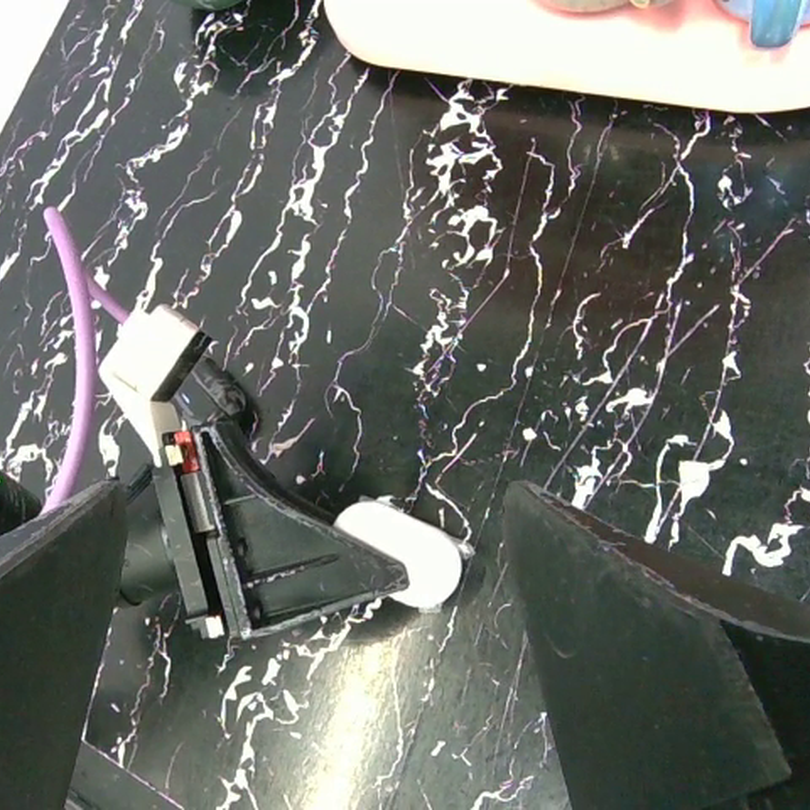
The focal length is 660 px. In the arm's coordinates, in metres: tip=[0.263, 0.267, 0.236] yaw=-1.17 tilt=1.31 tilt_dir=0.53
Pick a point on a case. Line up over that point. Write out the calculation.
Case: pixel (422, 556)
Where the gripper would land: (506, 608)
Gap right in the image ~ -0.031 m
Gap up in the image ~ 0.023 m
Image right, in the arm's axes = (cos(yaw), sin(yaw)) = (cos(-1.17), sin(-1.17)) = (0.390, -0.921)
Image up, in the arm's axes = (-sin(yaw), cos(yaw)) = (0.921, 0.390)
Move = gap right * image right + gap up * image up = -0.031 * (0.390, -0.921) + 0.023 * (0.921, 0.390) = (0.009, 0.038) m
Goal = tip + move = (0.263, 0.267) + (0.009, 0.038) = (0.272, 0.305) m
Distance to move = sqrt(0.009**2 + 0.038**2) = 0.039 m
Lined up to begin with (within 0.02 m)? 0.039 >= 0.02, so no
